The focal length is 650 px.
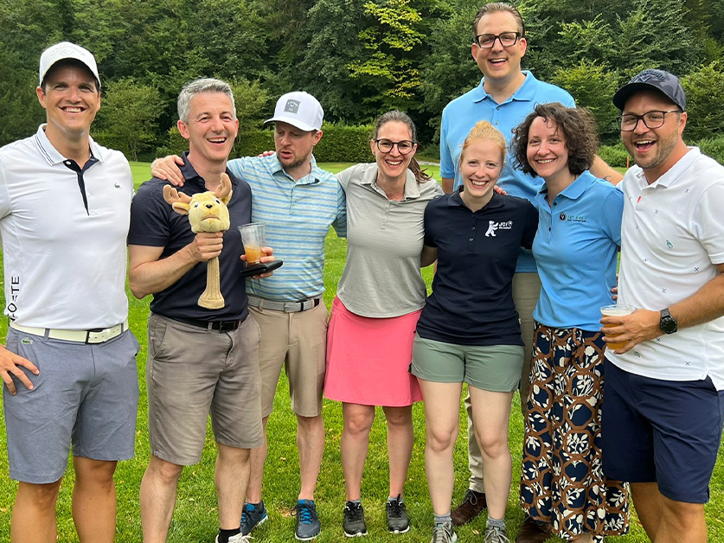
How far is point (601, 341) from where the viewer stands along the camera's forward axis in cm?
358

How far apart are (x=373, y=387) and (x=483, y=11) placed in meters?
2.56

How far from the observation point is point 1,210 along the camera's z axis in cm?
292

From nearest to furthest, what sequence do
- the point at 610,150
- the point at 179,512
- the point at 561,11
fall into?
the point at 179,512
the point at 610,150
the point at 561,11

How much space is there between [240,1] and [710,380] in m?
53.8

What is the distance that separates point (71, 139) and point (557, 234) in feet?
8.43

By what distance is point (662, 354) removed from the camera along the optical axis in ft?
10.0

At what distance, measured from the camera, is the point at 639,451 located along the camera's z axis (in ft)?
10.8

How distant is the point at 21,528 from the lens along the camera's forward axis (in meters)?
3.07

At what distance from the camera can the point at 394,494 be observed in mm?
4328

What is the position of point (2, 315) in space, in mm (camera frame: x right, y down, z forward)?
(-4760, 578, 8473)

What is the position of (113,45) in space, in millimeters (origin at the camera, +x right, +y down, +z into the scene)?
(-18887, -17202, 49035)

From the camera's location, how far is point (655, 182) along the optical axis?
3067 millimetres

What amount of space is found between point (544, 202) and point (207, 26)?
51.8m

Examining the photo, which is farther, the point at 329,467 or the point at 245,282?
the point at 329,467

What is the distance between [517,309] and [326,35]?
46.0 metres

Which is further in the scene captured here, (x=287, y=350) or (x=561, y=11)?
(x=561, y=11)

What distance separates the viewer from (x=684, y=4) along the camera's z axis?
172ft

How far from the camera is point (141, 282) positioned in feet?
10.8

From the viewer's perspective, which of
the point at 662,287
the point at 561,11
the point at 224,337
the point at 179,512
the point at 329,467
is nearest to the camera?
the point at 662,287

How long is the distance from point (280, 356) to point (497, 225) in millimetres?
1555

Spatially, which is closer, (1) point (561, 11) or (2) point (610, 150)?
(2) point (610, 150)

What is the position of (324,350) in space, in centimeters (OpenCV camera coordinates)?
(-24, 52, 426)
